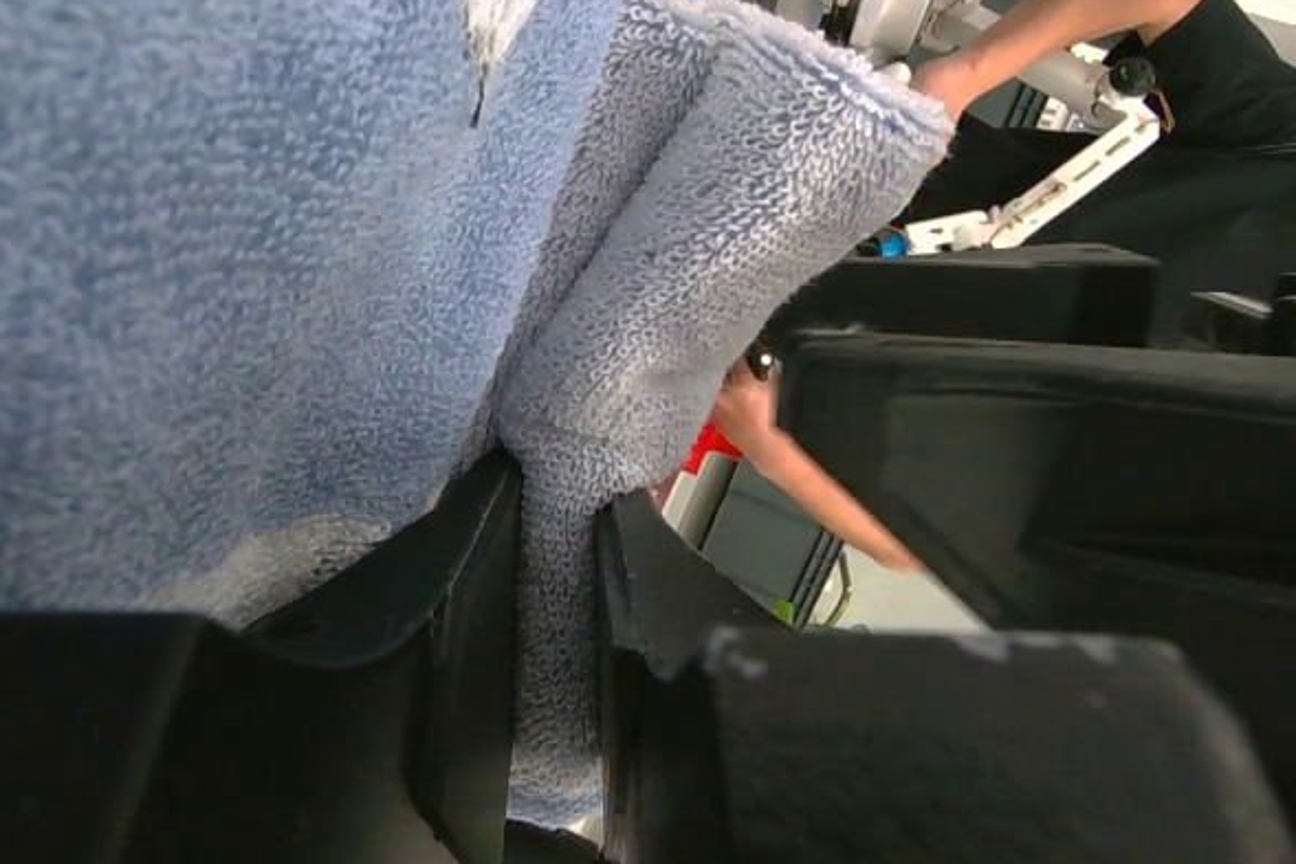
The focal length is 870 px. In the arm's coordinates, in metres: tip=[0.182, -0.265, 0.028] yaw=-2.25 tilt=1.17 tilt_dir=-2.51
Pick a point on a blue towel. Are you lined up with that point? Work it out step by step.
Blue towel: at (315, 168)
Spot straight below the gripper: (538, 456)
Offset right in the picture ≈ -0.014 m
Offset up in the picture ≈ 0.093 m
Picture right, in the arm's axes = (cos(yaw), sin(yaw)) = (cos(-2.25), sin(-2.25)) = (-0.628, -0.778)
Picture up, in the arm's axes = (-sin(yaw), cos(yaw)) = (0.778, -0.628)
Move = offset right × picture right + offset up × picture up = -0.014 × (-0.628, -0.778) + 0.093 × (0.778, -0.628) = (0.081, -0.048) m
New position = tip + move = (0.182, -0.265) + (0.081, -0.048) = (0.263, -0.313) m
Distance to move = √(0.081² + (-0.048)²) = 0.094 m
Lined up (within 0.02 m)? 0.094 ≥ 0.02, so no
